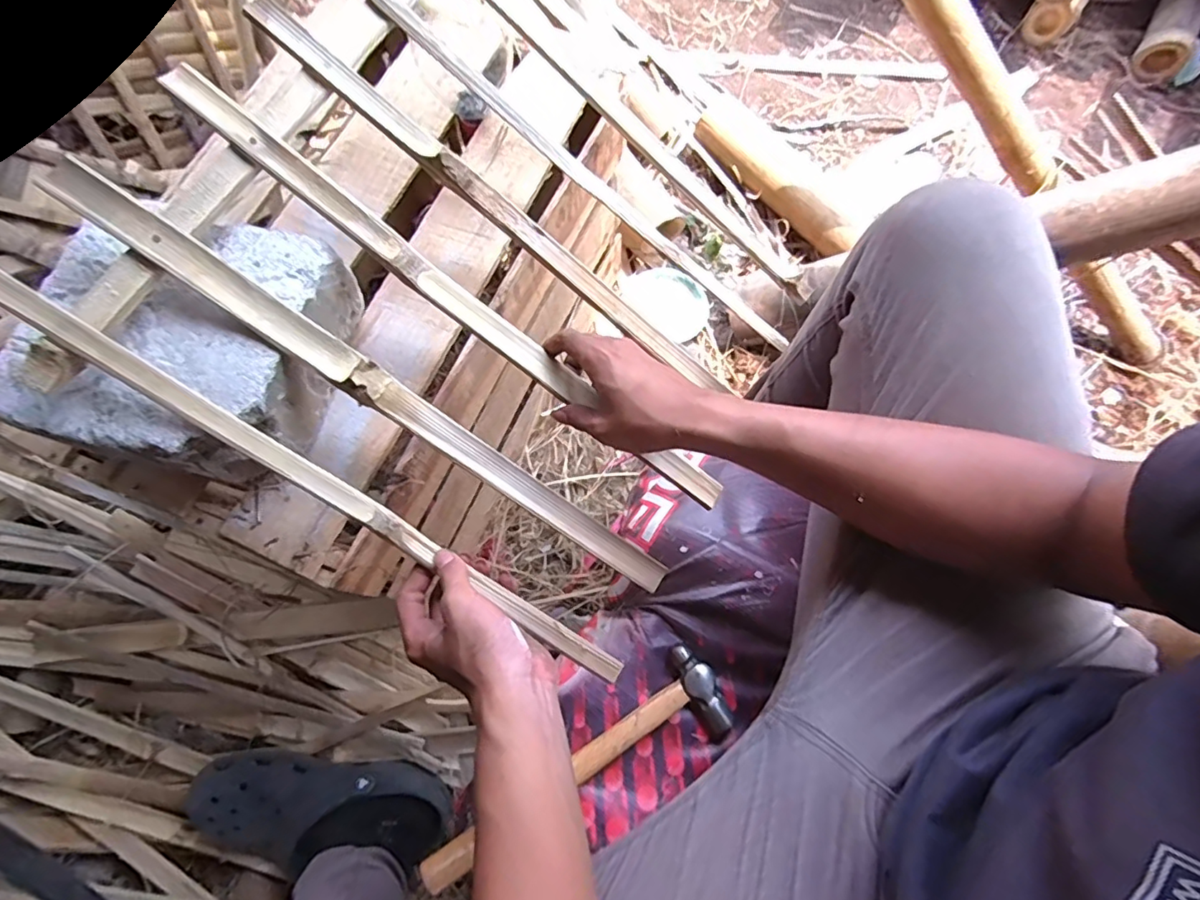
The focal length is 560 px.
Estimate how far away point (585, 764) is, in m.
0.43
